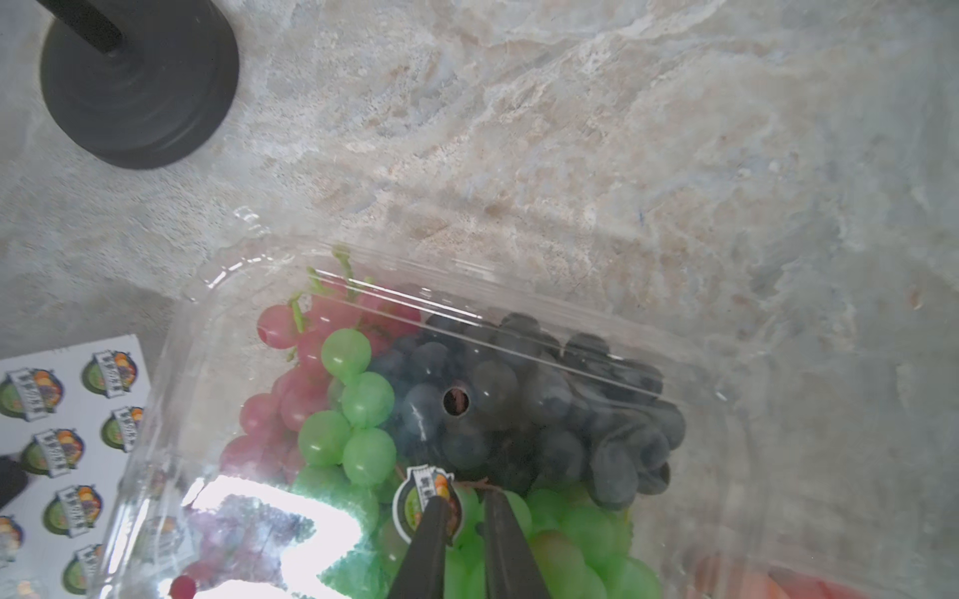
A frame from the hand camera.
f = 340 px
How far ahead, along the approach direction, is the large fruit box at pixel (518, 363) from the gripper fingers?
about 4.4 centimetres
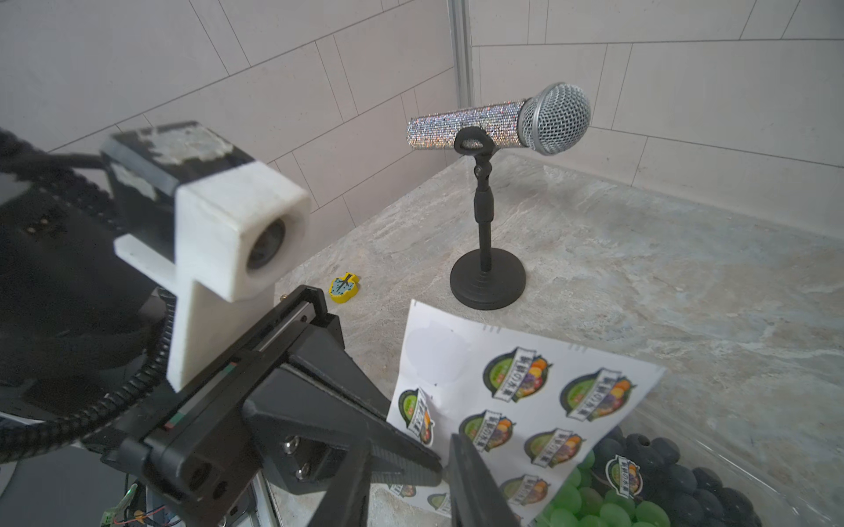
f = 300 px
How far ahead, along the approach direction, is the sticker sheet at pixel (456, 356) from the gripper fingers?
about 1.4 centimetres
